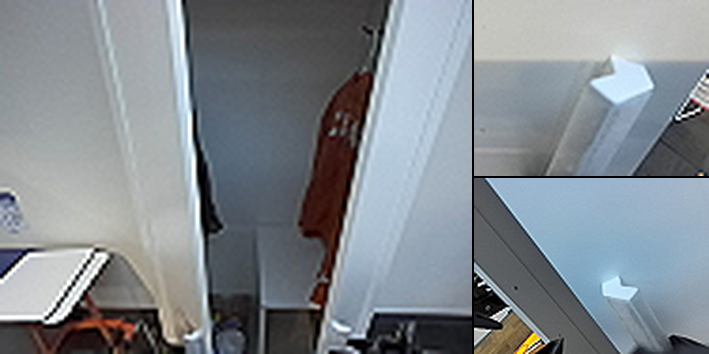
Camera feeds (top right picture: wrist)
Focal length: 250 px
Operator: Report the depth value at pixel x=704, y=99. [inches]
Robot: roughly 116.4 inches
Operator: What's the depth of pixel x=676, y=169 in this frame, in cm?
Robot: roughly 175.9 centimeters
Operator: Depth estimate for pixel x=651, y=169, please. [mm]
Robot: roughly 1674 millimeters
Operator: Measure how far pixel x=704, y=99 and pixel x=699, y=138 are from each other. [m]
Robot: roughly 0.907 meters
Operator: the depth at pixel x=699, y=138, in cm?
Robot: roughly 218.7 centimeters
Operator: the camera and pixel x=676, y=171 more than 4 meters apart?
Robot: nope
